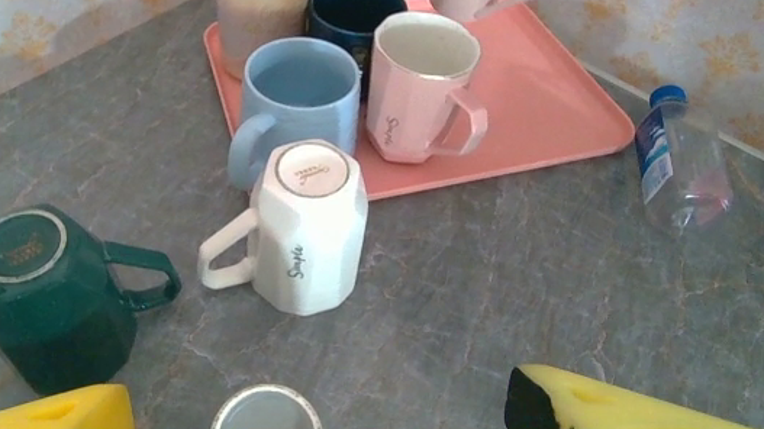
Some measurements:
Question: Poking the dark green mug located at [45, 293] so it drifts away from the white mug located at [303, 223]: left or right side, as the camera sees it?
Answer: right

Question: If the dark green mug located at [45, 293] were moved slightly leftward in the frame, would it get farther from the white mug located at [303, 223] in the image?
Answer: yes

